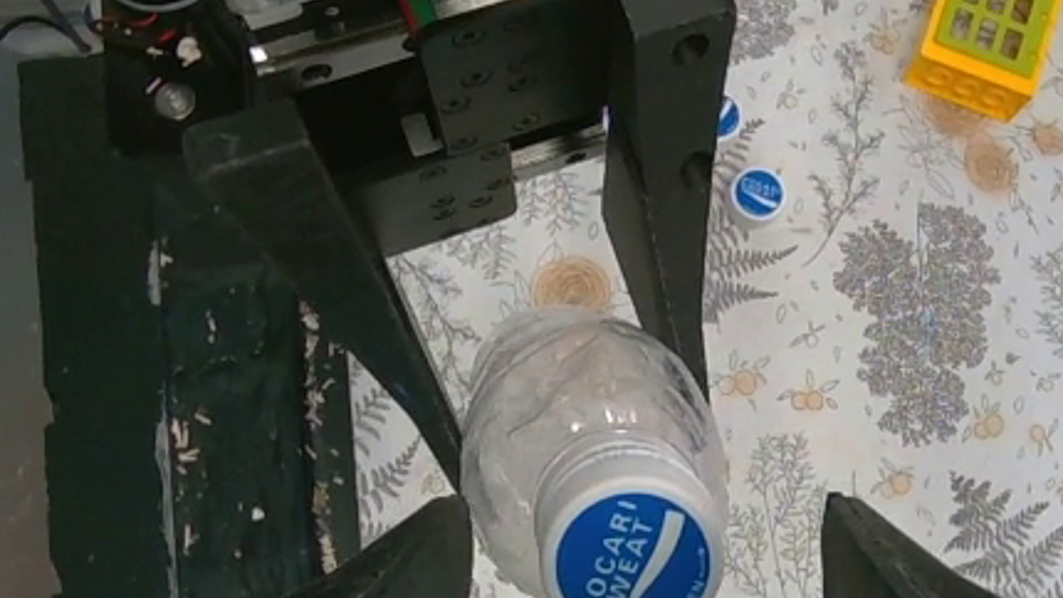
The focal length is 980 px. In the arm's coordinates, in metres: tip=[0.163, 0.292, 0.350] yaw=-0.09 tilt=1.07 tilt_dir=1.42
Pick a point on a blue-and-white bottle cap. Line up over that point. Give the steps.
Blue-and-white bottle cap: pixel (631, 530)
Going straight down, the gripper lands at: (645, 517)
Error right in the picture ≈ -0.002 m
Error up in the picture ≈ -0.002 m
Picture right, in the arm's axes = (cos(yaw), sin(yaw)) = (cos(-0.09), sin(-0.09)) = (0.996, -0.090)
Picture up, in the arm's axes = (-sin(yaw), cos(yaw)) = (0.090, 0.996)
Move = error right * picture right + error up * picture up = -0.002 * (0.996, -0.090) + (-0.002) * (0.090, 0.996) = (-0.002, -0.002) m
Target = tip + move = (0.163, 0.292) + (-0.002, -0.002) = (0.161, 0.290) m
Length of the move = sqrt((-0.002)^2 + (-0.002)^2) = 0.003 m
Already lined up (within 0.02 m)? 0.003 < 0.02, so yes
